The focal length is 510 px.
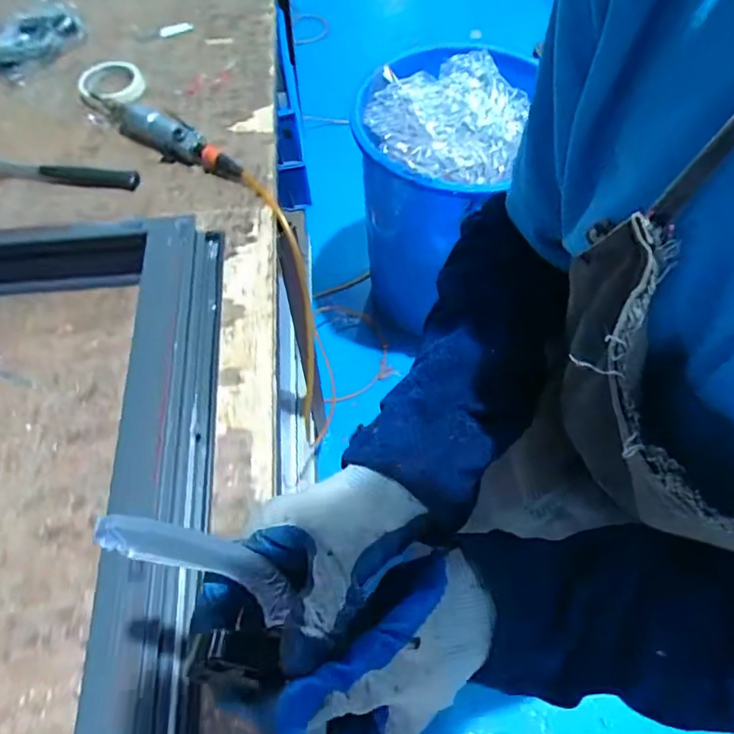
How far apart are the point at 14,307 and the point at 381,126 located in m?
0.718

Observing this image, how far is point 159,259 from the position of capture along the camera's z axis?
1.801 feet

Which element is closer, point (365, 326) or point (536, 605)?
point (536, 605)

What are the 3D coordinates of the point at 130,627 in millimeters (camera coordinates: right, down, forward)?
(-178, 196, 386)

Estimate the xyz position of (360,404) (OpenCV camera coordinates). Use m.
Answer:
(-0.018, 0.105, 1.437)

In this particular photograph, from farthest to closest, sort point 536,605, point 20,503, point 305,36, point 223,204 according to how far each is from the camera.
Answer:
1. point 305,36
2. point 223,204
3. point 20,503
4. point 536,605

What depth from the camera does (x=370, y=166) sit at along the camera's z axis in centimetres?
106.4

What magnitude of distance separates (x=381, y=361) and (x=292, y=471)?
488 millimetres

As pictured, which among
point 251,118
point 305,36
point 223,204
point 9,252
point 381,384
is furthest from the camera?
point 305,36

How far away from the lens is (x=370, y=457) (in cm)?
27.3

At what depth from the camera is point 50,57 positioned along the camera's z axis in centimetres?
74.4

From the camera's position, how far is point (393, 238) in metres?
1.443

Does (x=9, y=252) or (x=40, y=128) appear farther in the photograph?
(x=40, y=128)

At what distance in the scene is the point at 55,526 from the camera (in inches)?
19.32

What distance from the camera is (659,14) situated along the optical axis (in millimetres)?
188

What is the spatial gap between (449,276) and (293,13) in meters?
1.760

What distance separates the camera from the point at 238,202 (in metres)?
0.689

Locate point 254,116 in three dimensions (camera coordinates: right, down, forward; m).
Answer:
(-0.164, -0.366, 0.748)

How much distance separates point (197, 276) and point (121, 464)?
22.3 centimetres

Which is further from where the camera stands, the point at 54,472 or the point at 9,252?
the point at 9,252

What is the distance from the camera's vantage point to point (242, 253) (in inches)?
25.48

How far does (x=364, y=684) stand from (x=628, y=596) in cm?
13.7

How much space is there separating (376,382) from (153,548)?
122.6 cm
